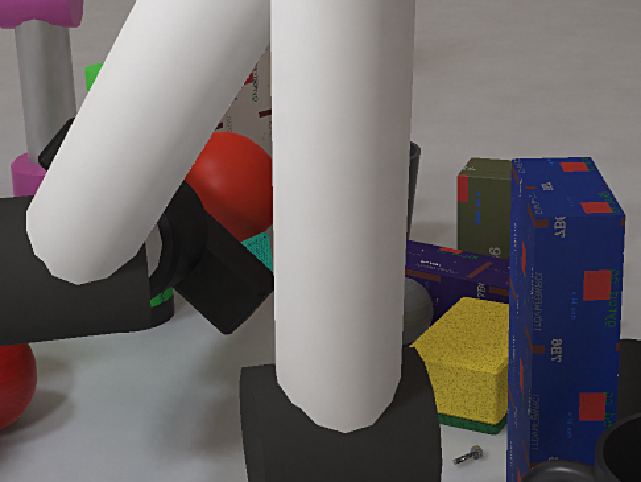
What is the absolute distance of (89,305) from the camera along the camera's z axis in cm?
57.5

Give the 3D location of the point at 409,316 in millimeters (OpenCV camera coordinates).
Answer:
(55, 47, 845)

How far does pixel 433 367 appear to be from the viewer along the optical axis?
2.481ft

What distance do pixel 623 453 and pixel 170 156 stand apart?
219 mm

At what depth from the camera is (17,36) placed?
43.68 inches

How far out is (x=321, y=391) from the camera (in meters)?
0.512

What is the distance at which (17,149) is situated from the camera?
131.1cm

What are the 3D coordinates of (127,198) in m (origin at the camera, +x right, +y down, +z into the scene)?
(-0.075, -0.016, 0.531)

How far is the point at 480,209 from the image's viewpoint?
2.971ft

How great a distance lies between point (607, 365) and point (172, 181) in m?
0.203

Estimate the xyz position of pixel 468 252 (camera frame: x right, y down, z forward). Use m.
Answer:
(0.099, 0.008, 0.907)

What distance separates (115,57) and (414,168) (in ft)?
1.603

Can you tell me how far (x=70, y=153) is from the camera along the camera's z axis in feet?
1.752

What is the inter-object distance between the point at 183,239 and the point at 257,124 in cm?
31.9

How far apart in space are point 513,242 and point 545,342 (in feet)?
0.233

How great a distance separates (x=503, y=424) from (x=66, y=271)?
0.296m

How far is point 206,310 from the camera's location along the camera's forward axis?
0.729 m

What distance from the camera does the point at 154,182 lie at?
0.528 meters
